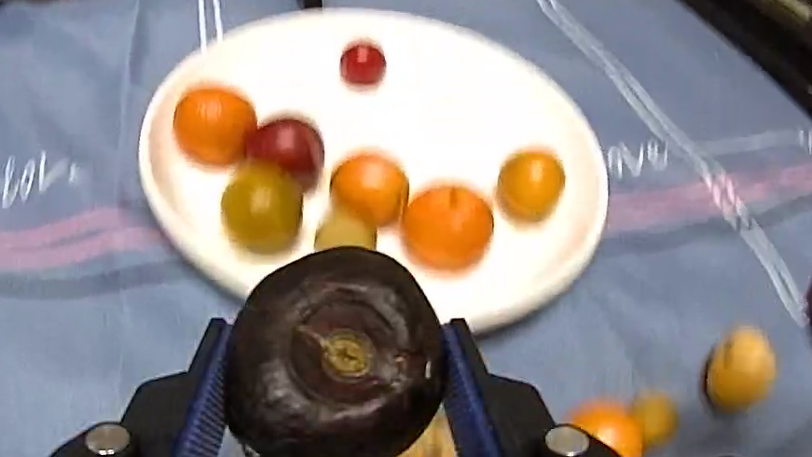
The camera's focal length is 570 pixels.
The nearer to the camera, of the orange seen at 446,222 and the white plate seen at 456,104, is the orange.
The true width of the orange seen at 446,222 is 4 centimetres.
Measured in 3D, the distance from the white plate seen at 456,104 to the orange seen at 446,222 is 14 centimetres.
